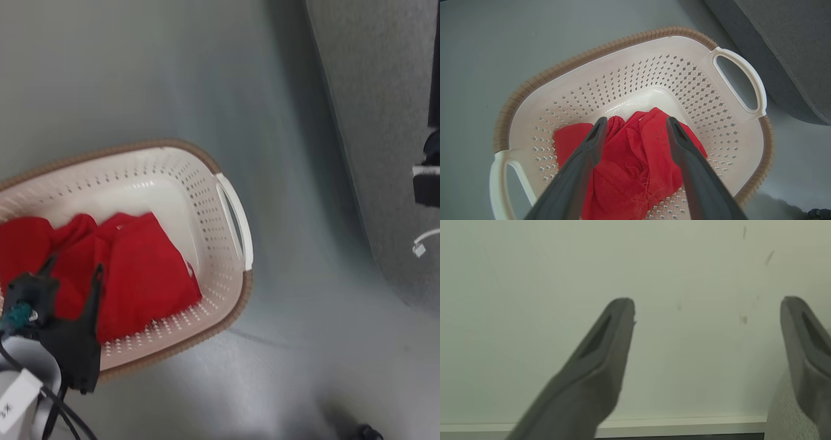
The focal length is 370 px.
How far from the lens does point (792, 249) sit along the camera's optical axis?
422 millimetres

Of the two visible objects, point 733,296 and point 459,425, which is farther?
point 459,425

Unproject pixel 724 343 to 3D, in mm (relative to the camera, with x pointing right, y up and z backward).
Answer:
(125, -20, -508)

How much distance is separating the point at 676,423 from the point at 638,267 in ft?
0.849

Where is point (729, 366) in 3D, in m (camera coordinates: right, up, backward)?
(0.135, -0.054, -0.524)

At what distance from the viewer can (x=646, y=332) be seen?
51.9 centimetres

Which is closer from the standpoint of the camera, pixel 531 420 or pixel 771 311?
pixel 531 420

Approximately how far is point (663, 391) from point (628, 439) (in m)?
0.109

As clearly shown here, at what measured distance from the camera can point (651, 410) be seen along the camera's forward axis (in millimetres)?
589

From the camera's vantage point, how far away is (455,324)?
22.32 inches

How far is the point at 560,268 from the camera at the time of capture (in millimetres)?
494

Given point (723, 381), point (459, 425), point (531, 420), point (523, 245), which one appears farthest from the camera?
point (459, 425)

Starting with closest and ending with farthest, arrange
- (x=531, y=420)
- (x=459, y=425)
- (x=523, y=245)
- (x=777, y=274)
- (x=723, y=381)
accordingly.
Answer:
(x=531, y=420) < (x=777, y=274) < (x=523, y=245) < (x=723, y=381) < (x=459, y=425)

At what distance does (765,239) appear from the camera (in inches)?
16.66

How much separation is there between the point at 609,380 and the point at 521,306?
46.3cm

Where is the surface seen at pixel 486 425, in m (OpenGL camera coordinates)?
(-0.231, -0.151, -0.655)

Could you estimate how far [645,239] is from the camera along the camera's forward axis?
45.3 cm

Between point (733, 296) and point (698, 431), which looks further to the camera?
point (698, 431)

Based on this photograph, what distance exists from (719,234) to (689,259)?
0.052 m

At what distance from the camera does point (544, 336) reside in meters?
0.551

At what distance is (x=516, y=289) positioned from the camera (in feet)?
1.711

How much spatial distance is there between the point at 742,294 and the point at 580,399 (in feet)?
1.352

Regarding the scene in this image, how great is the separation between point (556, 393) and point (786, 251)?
0.410m
